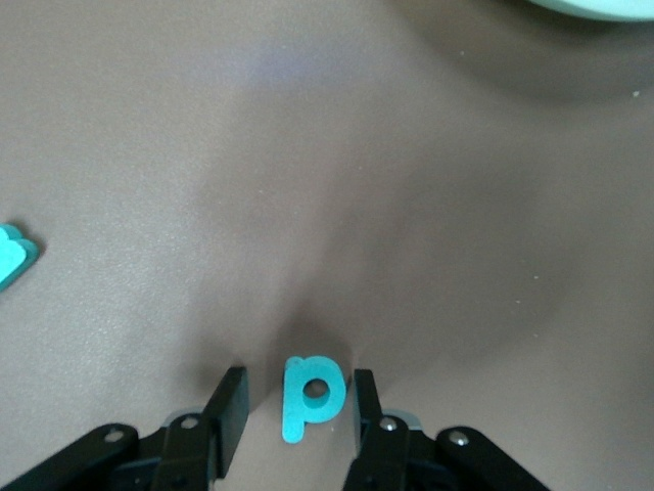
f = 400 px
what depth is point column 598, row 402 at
6.9in
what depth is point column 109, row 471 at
3.9in
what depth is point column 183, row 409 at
6.0in
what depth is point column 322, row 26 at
5.8in
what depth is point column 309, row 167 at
6.0in
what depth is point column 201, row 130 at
5.8in
